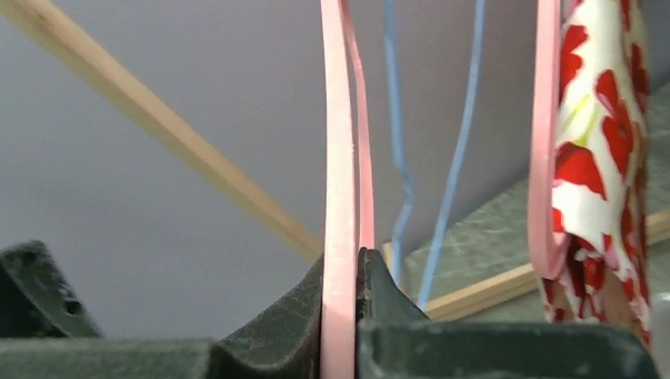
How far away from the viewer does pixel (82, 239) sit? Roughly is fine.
Pixel (82, 239) sits about 564 mm away.

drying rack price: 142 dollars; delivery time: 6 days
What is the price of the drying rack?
142 dollars

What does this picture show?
A close view past a dark gripper of pink and blue strips and a red and white patterned cloth hanging near light wooden bars.

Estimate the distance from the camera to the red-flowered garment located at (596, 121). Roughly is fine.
I'd estimate 240 mm.

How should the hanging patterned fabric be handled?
Grip it gently and lift it slowly so it doesn't snag or tear.

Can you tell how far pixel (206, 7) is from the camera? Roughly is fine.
About 445 mm from the camera.

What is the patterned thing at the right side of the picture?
A hanging cloth with a floral print

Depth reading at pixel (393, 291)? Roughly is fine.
That's 102 mm.

